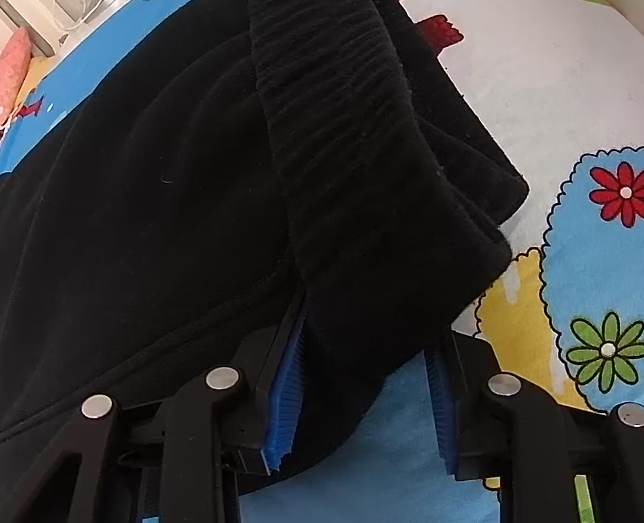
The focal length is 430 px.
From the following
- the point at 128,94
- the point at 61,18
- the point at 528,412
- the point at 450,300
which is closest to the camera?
the point at 528,412

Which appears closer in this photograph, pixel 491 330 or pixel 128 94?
pixel 491 330

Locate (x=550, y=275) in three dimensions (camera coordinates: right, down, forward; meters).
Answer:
(0.069, 0.006, 0.117)

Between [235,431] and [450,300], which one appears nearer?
[235,431]

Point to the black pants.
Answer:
[118, 180]

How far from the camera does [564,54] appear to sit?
5.43 inches

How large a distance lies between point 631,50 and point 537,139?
65 millimetres

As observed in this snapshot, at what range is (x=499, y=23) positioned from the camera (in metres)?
0.159

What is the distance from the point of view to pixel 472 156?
0.421 feet

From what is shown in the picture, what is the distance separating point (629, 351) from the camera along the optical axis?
98 mm

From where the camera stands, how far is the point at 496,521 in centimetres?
9.9

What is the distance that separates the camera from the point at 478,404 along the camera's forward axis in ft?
0.251

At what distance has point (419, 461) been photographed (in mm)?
116

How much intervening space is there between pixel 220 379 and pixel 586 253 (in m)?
0.108

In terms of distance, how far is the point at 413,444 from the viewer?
0.119 m

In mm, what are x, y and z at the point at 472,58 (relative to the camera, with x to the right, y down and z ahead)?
(63, -86, 158)

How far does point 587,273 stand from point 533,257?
18mm

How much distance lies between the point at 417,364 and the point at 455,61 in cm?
12.5
